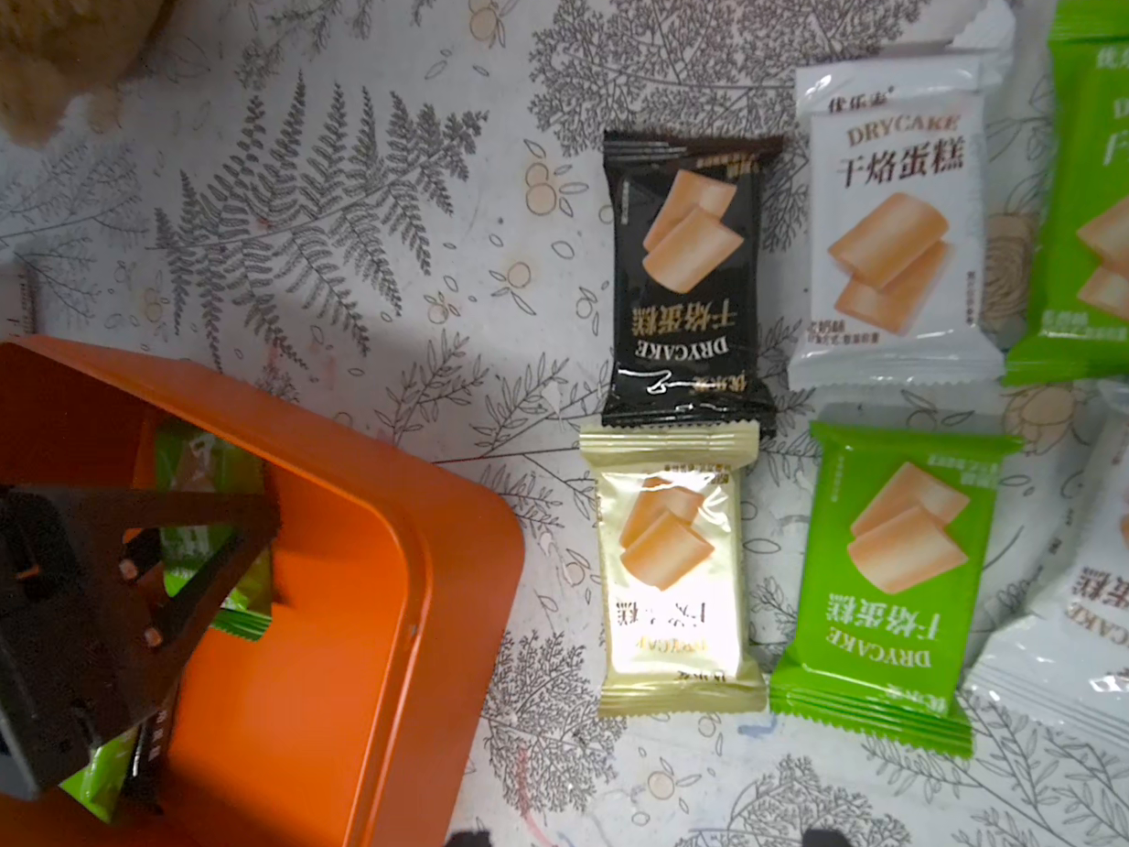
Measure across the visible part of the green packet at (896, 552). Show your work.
True size ≈ 7.8 cm
Opposite edges: (867, 731), (917, 432)
Size in pixels = √((917 - 867)² + (731 - 432)²) = 303 px
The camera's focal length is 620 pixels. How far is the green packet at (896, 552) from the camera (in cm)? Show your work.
Depth = focal length × true size / size in pixels = 620 × 7.8 / 303 = 16.0 cm
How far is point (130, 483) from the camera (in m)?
0.26
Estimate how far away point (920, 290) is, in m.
0.16
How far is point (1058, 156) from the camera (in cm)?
15.4
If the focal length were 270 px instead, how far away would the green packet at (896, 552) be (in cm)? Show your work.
Depth = focal length × true size / size in pixels = 270 × 7.8 / 303 = 7.0 cm
